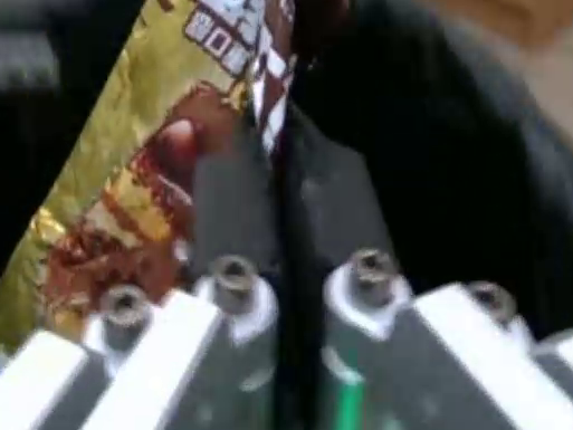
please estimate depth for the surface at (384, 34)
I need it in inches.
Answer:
~8.3 inches
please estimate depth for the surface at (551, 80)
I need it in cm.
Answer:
~93.2 centimetres
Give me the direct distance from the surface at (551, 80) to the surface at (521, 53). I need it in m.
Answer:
~0.073 metres
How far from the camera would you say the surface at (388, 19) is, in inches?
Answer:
~8.2 inches
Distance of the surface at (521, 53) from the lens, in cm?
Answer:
~98.3 centimetres
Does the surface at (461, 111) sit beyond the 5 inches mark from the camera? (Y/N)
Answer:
Y
